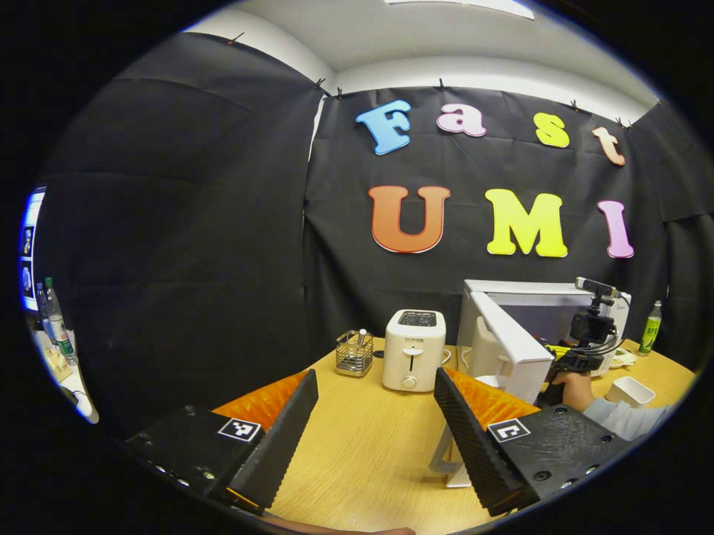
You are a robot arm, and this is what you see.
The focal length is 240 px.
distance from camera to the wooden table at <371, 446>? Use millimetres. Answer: 259 millimeters.
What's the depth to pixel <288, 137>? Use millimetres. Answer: 861 millimeters.
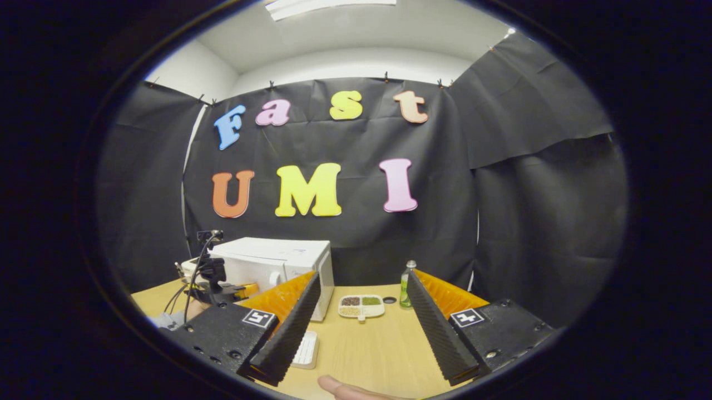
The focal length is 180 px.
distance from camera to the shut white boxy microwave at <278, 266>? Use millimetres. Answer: 403 millimeters.
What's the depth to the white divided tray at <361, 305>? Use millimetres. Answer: 536 millimeters.
